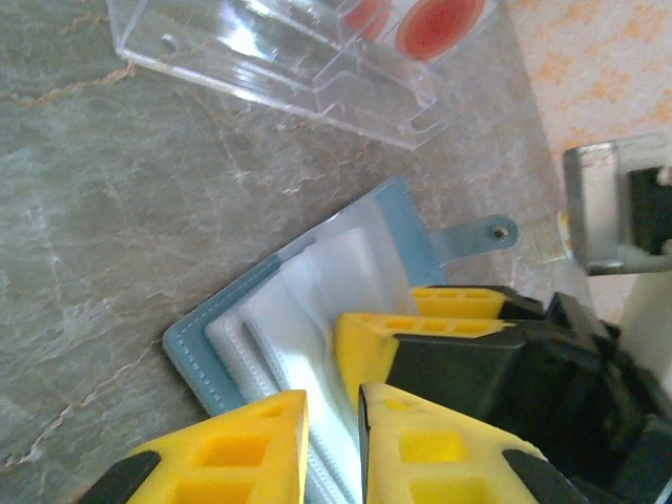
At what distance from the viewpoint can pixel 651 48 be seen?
608 millimetres

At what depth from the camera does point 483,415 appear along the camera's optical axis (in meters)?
0.127

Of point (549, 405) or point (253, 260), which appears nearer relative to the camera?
point (549, 405)

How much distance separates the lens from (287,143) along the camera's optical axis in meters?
0.190

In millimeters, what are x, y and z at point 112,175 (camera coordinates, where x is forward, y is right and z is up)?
(127, -67, 24)

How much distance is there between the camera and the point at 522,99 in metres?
0.592

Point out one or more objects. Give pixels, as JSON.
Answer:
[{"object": "clear tray", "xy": [263, 63]}]

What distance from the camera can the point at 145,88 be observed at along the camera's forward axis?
5.59 inches

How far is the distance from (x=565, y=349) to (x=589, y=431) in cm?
2.4

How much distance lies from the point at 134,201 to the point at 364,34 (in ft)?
0.505

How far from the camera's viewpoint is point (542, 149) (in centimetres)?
60.6

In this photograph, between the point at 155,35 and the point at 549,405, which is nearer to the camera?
the point at 549,405

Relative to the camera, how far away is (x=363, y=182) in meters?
0.229

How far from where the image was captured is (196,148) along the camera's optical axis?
0.152m

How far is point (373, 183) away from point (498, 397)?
0.142m

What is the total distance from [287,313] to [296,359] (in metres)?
0.017

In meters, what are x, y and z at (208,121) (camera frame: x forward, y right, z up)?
(0.159, -0.047, 0.051)

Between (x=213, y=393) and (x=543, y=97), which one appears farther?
(x=543, y=97)
